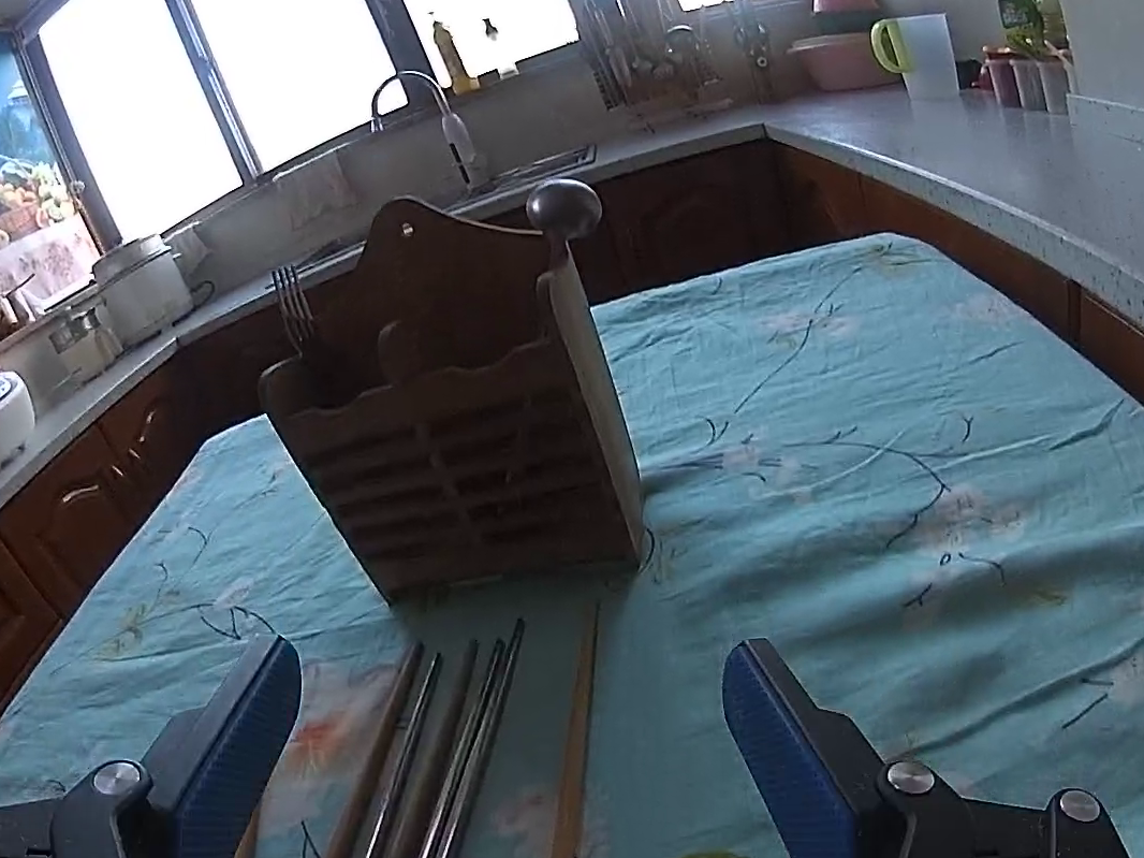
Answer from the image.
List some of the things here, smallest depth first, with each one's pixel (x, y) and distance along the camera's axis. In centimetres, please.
- brown utensil holder: [456, 416], 27.5 cm
- metal ladle: [563, 209], 28.4 cm
- pink plastic bowl: [839, 62], 116.7 cm
- silver faucet: [469, 164], 155.9 cm

